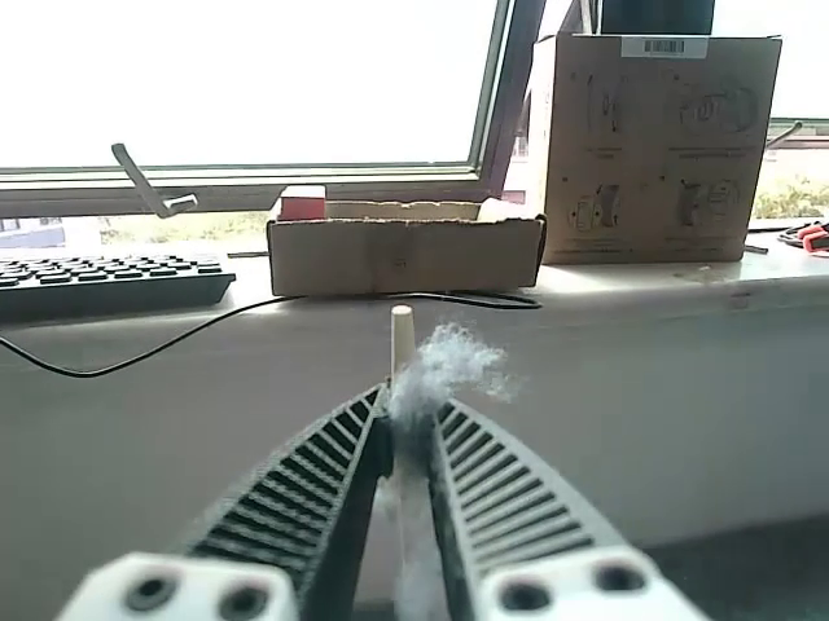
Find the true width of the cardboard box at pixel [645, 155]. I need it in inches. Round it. 7
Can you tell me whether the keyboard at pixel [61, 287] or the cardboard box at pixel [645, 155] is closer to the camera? keyboard
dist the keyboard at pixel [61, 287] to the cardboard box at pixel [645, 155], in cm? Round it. 42
